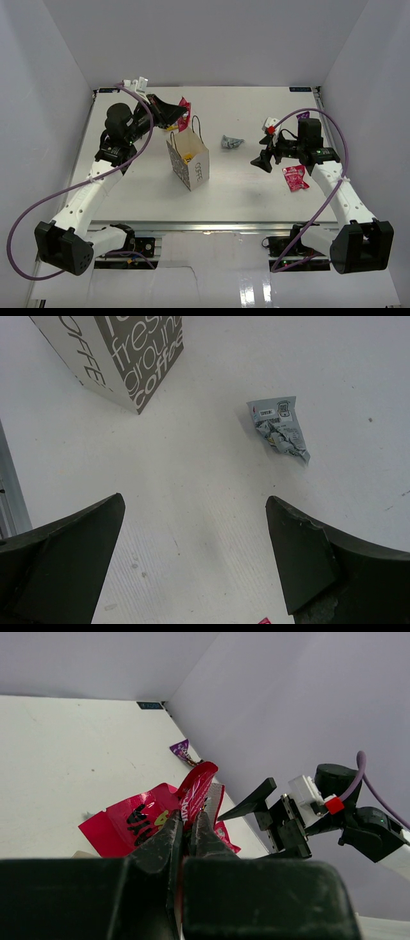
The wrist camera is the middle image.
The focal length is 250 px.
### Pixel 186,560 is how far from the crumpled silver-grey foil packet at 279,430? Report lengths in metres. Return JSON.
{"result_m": 0.200}

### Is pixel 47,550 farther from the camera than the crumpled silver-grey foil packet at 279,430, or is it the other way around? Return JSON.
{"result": "crumpled silver-grey foil packet at 279,430"}

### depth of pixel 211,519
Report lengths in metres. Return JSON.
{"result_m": 0.320}

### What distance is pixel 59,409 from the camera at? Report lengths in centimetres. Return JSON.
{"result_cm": 34.5}

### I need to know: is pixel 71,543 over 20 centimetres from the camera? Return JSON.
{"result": false}

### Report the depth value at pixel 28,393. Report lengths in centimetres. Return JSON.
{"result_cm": 34.8}

